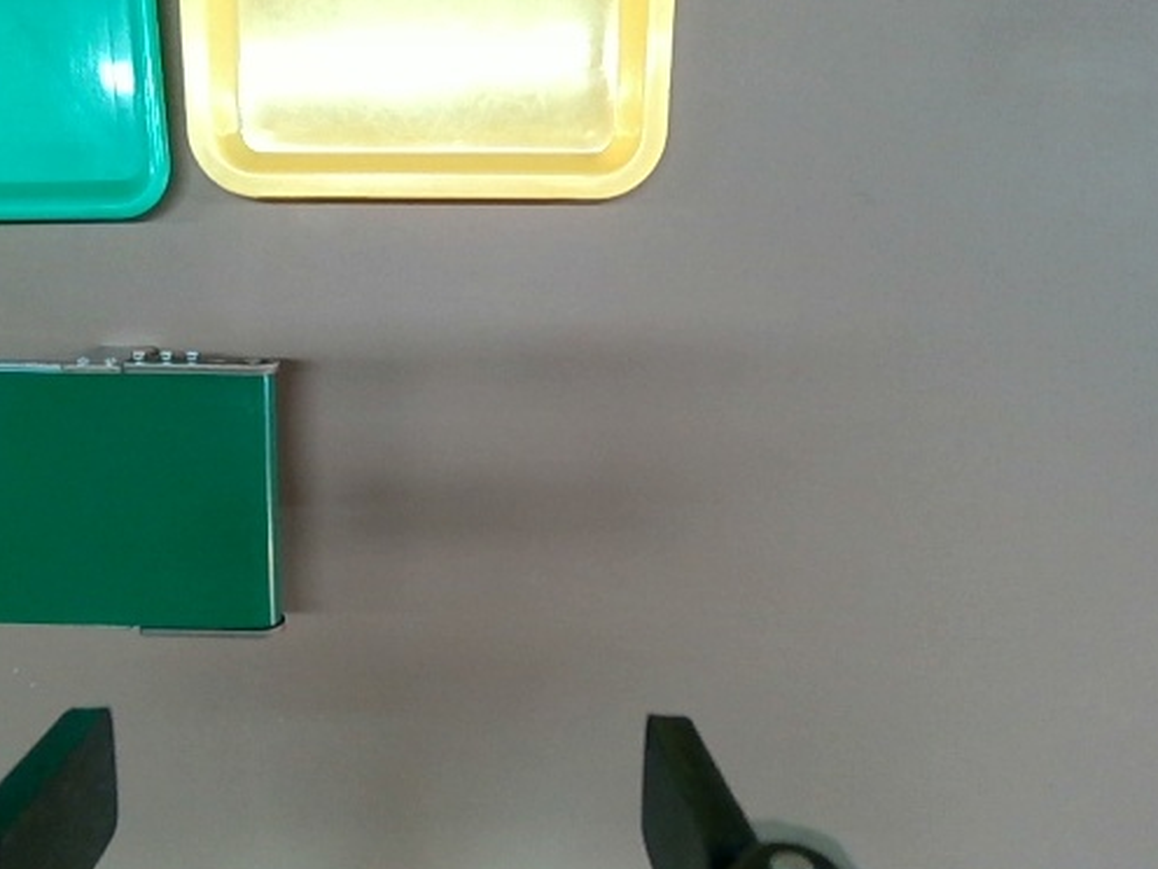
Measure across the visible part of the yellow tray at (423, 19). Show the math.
Real size ≈ 26.6 cm
Opposite edges: (183, 21), (671, 21)
Size in pixels = 671 - 183 = 488 px
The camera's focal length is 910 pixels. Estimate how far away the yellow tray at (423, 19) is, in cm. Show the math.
Depth = focal length · real size / size in pixels = 910 · 26.6 / 488 = 49.6 cm
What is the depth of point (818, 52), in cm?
51.2
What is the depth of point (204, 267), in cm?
54.1
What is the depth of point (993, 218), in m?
0.533
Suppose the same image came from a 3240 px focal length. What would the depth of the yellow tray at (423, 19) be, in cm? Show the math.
Depth = focal length · real size / size in pixels = 3240 · 26.6 / 488 = 176.6 cm
